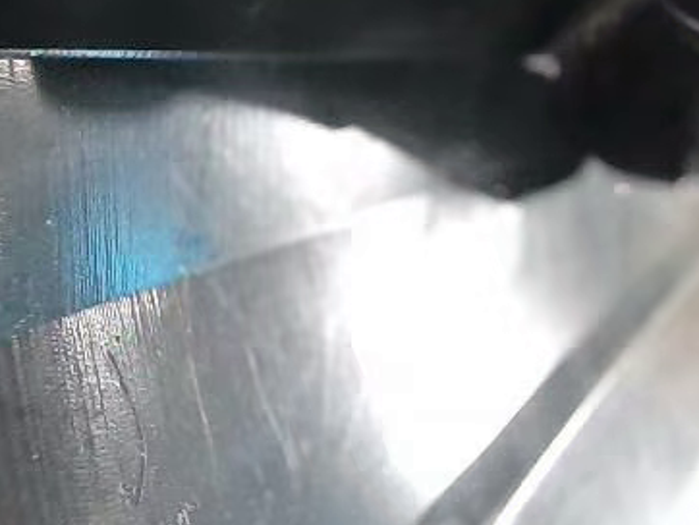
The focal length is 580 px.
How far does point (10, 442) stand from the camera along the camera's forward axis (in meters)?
0.057

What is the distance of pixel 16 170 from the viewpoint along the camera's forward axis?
6.1cm

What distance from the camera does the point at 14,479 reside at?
0.056 meters

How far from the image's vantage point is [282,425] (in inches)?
3.28

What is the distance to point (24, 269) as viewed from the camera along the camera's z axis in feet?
0.200

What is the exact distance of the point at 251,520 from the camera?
0.077m

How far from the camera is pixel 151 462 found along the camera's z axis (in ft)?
0.227

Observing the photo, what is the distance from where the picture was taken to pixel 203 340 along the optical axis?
0.078 meters

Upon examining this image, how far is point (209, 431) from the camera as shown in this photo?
76 mm
